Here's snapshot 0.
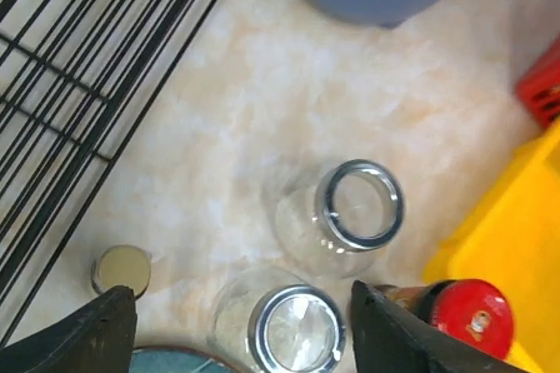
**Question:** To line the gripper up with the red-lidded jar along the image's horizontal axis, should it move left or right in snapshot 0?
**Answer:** right

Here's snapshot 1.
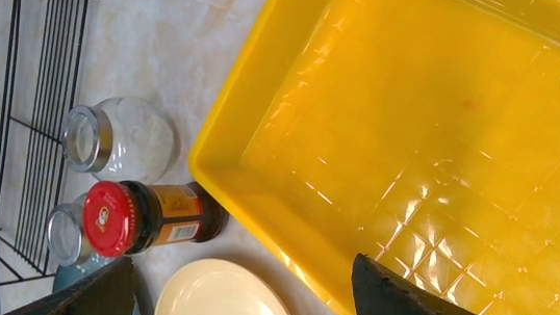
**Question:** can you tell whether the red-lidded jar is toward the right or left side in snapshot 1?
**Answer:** left

